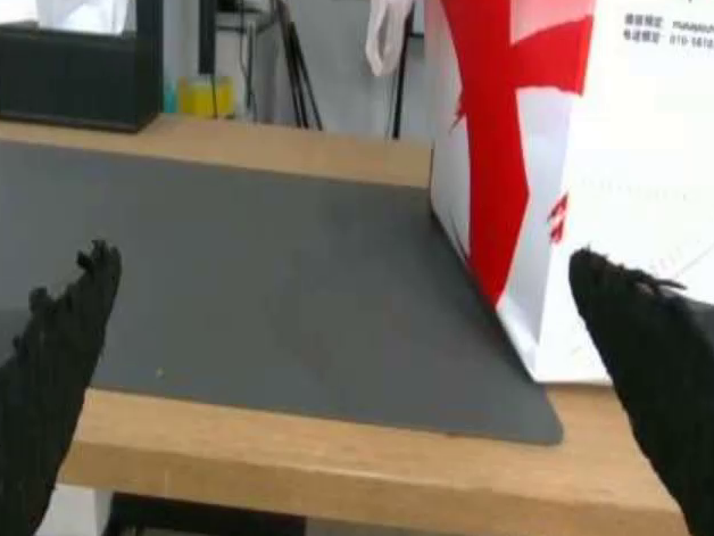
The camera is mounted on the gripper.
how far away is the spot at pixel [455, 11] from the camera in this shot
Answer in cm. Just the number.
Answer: 38.2
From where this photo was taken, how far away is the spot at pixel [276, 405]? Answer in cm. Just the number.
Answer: 30.7
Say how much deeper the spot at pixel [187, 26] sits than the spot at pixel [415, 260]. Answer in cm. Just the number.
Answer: 87.1
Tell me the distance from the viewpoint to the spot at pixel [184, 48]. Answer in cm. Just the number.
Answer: 136.2
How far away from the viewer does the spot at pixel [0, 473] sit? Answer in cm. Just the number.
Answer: 7.6
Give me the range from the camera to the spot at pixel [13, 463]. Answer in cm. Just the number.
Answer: 7.9
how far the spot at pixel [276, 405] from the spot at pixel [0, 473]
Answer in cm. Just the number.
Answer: 23.4
